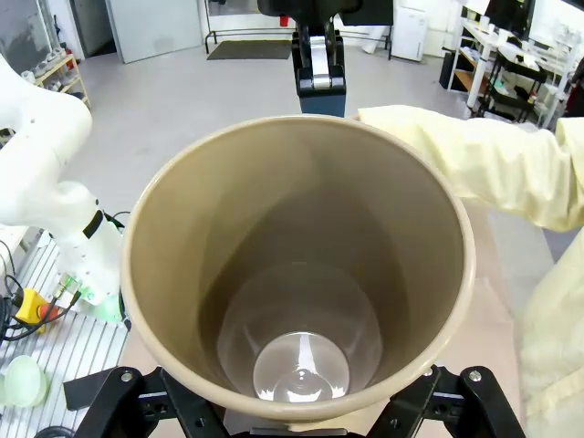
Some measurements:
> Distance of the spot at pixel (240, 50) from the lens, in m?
3.34
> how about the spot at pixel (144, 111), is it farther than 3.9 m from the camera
no
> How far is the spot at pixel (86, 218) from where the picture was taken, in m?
0.51
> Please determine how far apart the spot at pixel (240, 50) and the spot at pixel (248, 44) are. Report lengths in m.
0.23
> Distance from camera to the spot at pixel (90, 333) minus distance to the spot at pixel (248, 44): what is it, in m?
-2.89
